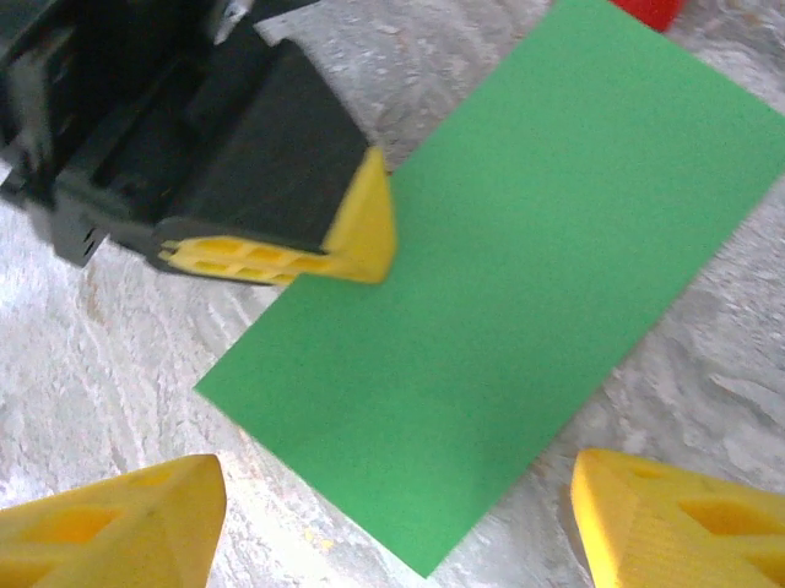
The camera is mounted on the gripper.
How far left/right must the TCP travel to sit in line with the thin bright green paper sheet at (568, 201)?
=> right: 5.8 cm
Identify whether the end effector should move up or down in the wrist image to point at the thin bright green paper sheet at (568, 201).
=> up
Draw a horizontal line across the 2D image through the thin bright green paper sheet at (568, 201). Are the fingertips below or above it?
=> below
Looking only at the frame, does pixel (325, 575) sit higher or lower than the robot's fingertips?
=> lower
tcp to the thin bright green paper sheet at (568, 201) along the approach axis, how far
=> approximately 9.0 cm
